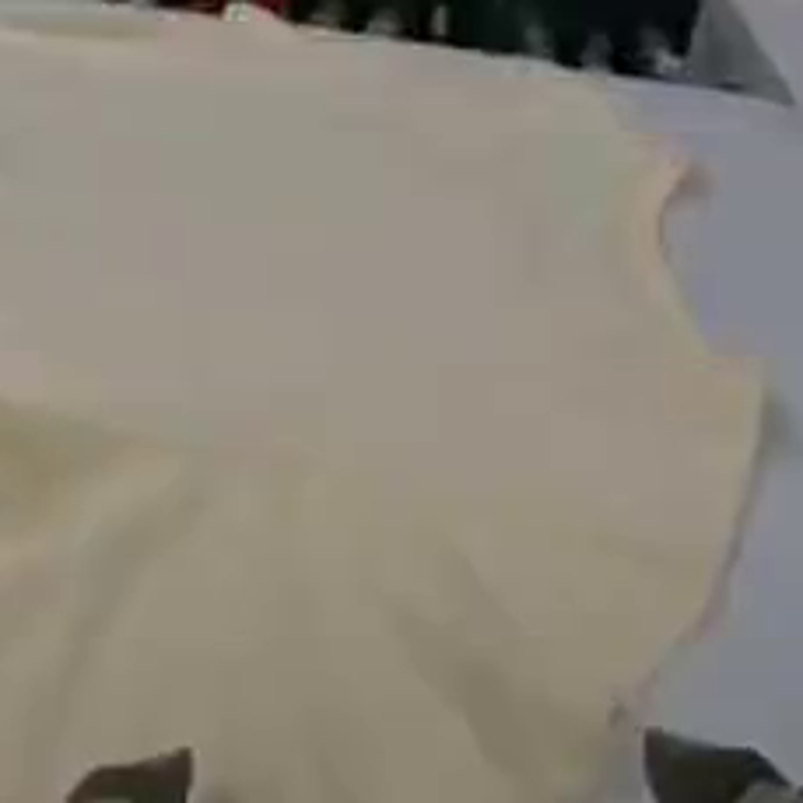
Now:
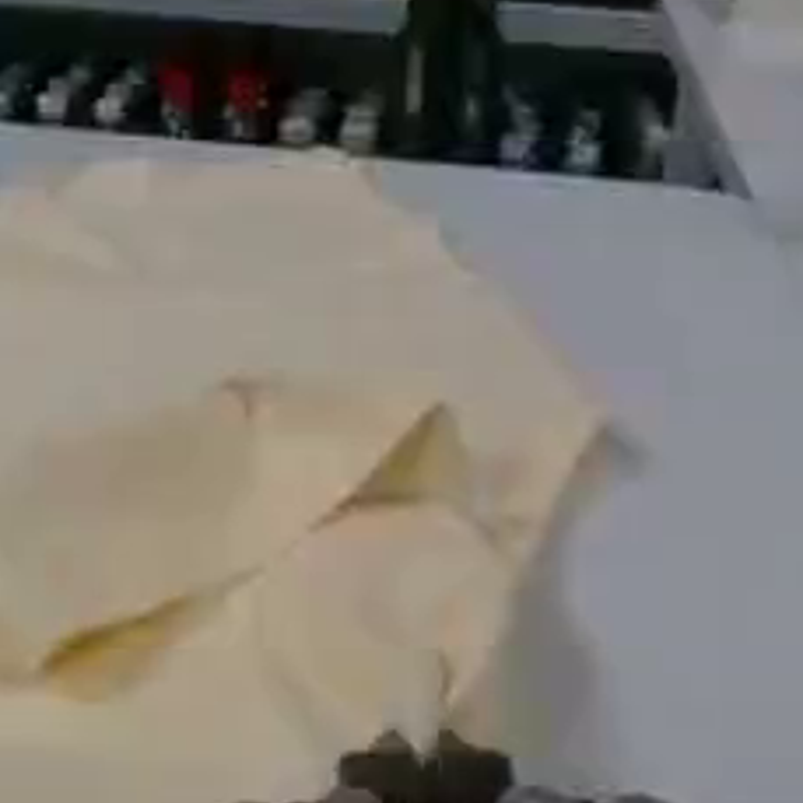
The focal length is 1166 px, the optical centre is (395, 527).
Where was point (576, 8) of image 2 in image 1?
out of view
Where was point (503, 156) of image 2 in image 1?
hidden
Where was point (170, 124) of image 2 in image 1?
hidden
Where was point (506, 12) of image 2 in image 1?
out of view
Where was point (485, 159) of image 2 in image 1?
hidden
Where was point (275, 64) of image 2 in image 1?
out of view
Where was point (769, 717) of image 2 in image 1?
out of view
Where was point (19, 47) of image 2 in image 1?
out of view
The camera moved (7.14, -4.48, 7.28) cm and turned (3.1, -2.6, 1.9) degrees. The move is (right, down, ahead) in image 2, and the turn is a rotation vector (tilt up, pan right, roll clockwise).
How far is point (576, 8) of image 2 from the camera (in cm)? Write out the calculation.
Same point in image 1: out of view, so can't triangulate
Depth ≈ 121.0 cm
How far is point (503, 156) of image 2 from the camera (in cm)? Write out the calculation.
Same point in image 1: hidden, so can't triangulate
Depth ≈ 132.8 cm
